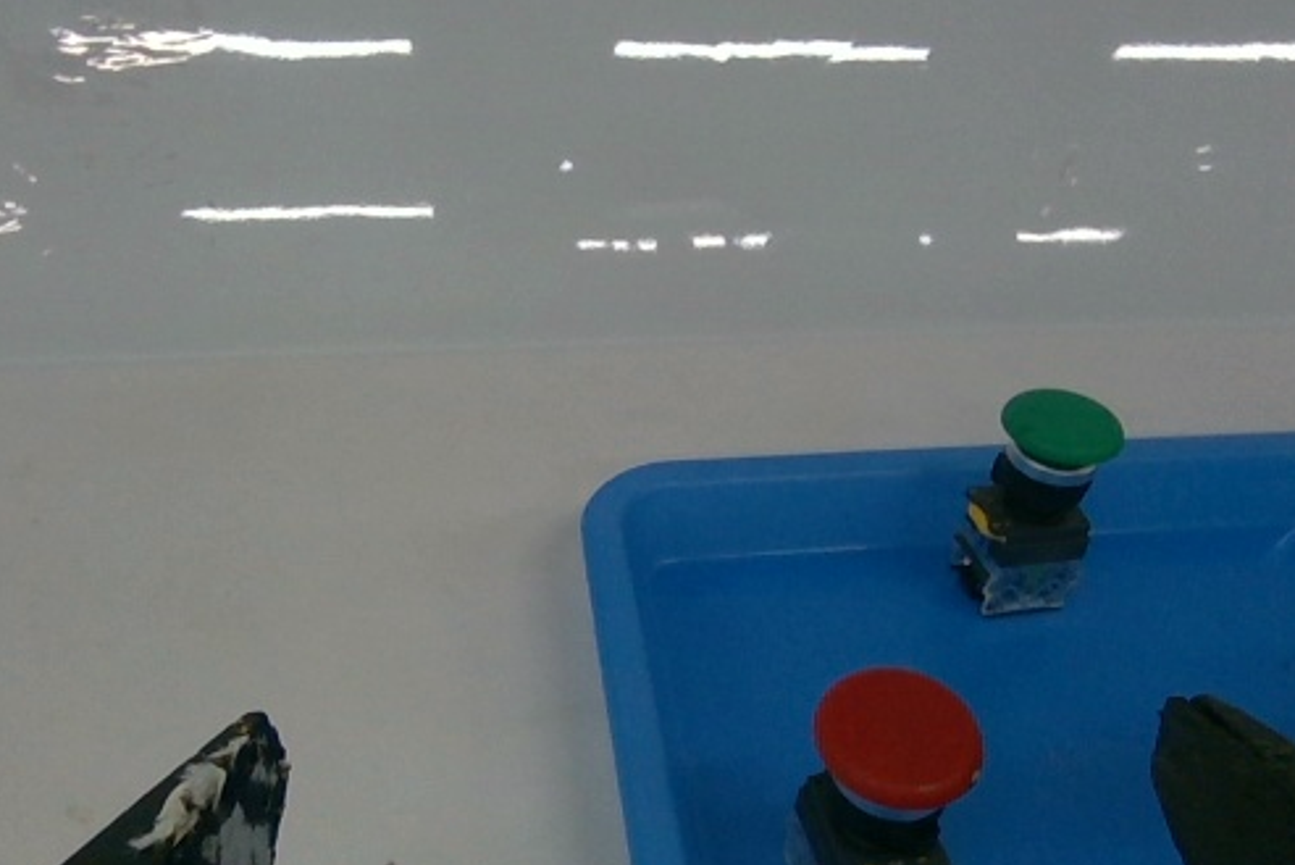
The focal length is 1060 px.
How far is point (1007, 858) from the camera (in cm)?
30.0
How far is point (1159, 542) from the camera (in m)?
0.412
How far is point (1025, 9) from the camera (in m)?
0.504
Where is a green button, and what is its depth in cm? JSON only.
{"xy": [1067, 429], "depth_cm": 33.9}
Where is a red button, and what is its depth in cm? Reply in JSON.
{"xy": [897, 742], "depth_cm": 23.8}
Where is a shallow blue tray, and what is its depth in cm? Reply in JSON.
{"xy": [1272, 574], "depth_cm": 40.4}
